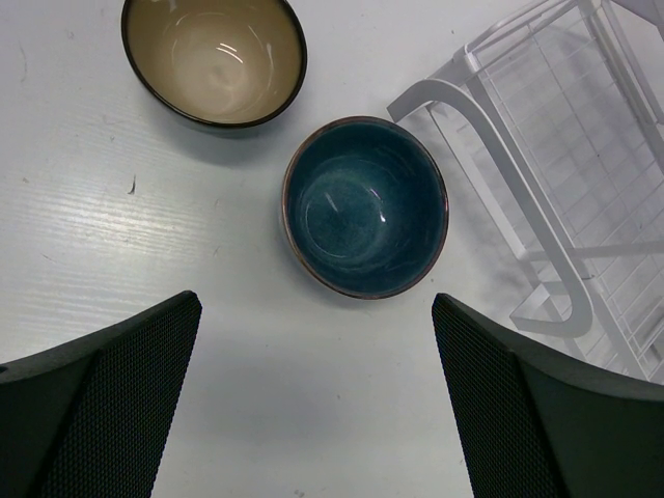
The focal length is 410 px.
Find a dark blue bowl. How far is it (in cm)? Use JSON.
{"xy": [365, 213], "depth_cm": 37.0}
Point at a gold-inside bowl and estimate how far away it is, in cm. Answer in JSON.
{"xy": [224, 61], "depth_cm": 33.1}
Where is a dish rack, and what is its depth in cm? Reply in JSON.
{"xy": [545, 109], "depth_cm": 47.4}
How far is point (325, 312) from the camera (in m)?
0.356
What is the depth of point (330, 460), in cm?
34.7
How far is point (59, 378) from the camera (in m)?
0.075
